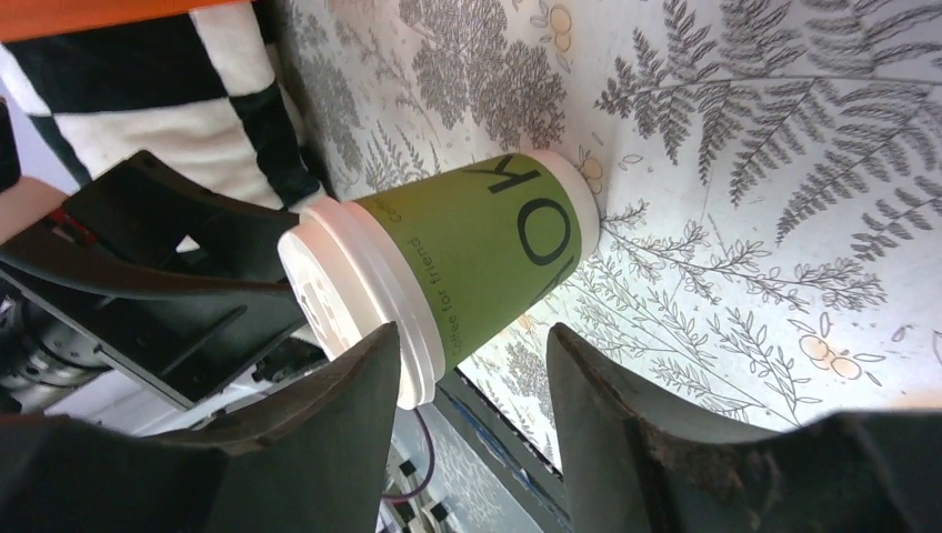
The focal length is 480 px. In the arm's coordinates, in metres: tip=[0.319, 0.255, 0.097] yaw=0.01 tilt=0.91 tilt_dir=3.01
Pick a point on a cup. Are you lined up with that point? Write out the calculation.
Cup: at (489, 239)
Going straight down, the gripper lands at: (659, 217)
Offset right in the picture ≈ -0.029 m
Offset up in the picture ≈ 0.002 m
Picture right, in the arm's axes = (cos(yaw), sin(yaw)) = (cos(0.01), sin(0.01)) = (1.000, 0.010)
Picture up, in the arm's axes = (-sin(yaw), cos(yaw)) = (-0.010, 1.000)
Move = offset right · picture right + offset up · picture up = -0.029 · (1.000, 0.010) + 0.002 · (-0.010, 1.000) = (-0.029, 0.002) m
Goal = tip + move = (0.319, 0.255) + (-0.029, 0.002) = (0.290, 0.257) m
Length of the move = √((-0.029)² + 0.002²) = 0.029 m
Lined up (within 0.02 m)? 0.029 ≥ 0.02, so no
